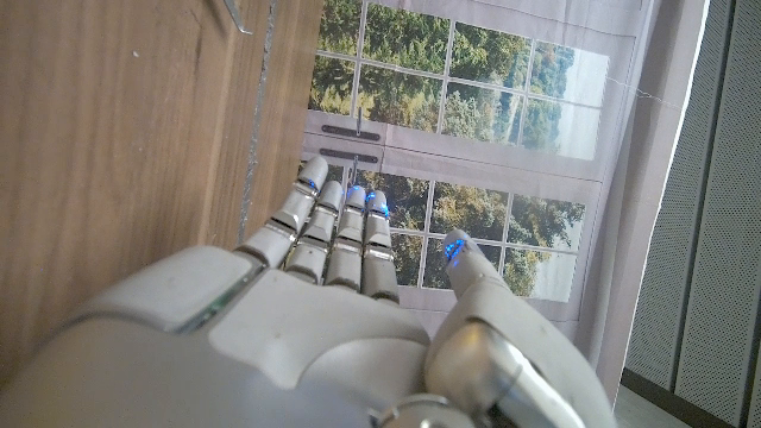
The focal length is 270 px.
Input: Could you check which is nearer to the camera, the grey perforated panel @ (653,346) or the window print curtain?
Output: The window print curtain
